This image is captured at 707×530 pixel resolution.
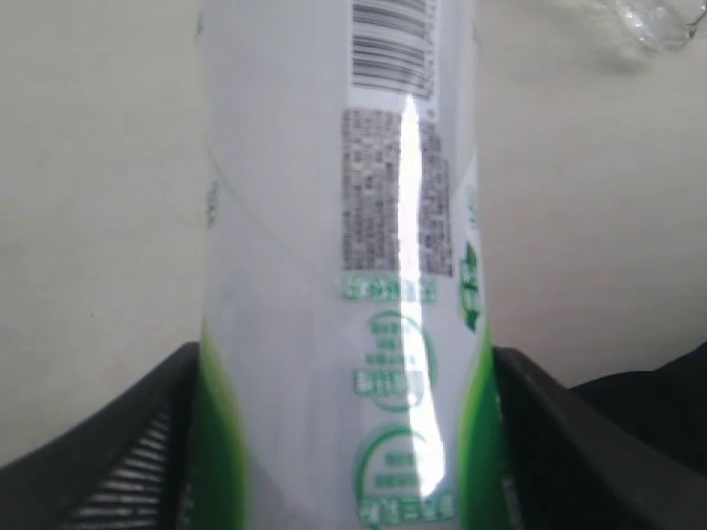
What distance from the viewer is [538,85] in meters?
0.328

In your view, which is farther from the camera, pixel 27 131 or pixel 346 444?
pixel 27 131

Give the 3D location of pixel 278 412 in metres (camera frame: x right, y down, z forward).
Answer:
(-0.010, 0.023, 0.074)

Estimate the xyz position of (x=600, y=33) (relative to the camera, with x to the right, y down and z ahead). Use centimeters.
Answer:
(15.2, -12.7, 33.6)

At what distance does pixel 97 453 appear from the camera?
2.69 inches

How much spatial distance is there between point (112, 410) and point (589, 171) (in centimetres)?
29.1

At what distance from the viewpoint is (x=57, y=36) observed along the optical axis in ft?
1.224

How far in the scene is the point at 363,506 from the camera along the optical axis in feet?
0.227

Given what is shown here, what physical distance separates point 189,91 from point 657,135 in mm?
282

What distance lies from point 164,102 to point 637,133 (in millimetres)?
286

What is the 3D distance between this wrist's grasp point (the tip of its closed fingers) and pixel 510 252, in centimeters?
19.7

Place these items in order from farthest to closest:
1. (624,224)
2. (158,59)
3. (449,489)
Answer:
1. (158,59)
2. (624,224)
3. (449,489)

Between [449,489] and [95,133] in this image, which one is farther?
[95,133]

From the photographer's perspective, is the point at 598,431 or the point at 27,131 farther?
the point at 27,131

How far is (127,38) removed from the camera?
368mm

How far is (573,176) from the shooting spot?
30.7 centimetres

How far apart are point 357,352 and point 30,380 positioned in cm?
28.8

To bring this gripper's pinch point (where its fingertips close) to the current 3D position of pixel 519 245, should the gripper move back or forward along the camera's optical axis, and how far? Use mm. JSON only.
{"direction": "forward", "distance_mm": 177}

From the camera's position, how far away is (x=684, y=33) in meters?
0.331

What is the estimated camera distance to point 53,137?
34.7 cm

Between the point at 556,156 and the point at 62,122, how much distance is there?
30.5 centimetres

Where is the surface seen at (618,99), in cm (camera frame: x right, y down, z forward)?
(15.6, -8.2, 32.1)

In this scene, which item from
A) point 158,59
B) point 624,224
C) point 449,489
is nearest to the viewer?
point 449,489

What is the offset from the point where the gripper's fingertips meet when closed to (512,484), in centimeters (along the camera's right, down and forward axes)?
(2.5, 0.9, -2.9)

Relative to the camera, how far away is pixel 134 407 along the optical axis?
0.260 ft

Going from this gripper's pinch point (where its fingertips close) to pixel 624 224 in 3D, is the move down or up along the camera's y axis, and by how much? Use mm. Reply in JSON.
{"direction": "up", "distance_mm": 40}

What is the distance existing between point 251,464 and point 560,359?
0.237m
